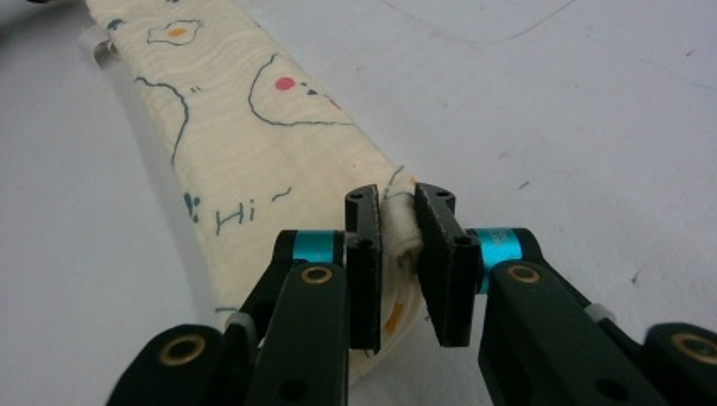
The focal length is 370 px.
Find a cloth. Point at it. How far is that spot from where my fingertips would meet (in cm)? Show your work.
Where the fingertips would meet: pixel (387, 224), depth ≈ 11.2 cm
Cloth: pixel (273, 153), depth ≈ 13.7 cm
Ahead = object depth − fingertip depth = 13.7 − 11.2 = 2.5 cm
Right of the fingertips ≈ -4.0 cm
Down from the fingertips ≈ -2.5 cm
Distance = √(ahead² + right² + down²) = √(2.5² + (-4.0)² + (-2.5)²) = 5.3 cm
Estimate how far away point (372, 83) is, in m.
0.171
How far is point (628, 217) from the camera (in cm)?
11.4
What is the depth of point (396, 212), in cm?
10.4
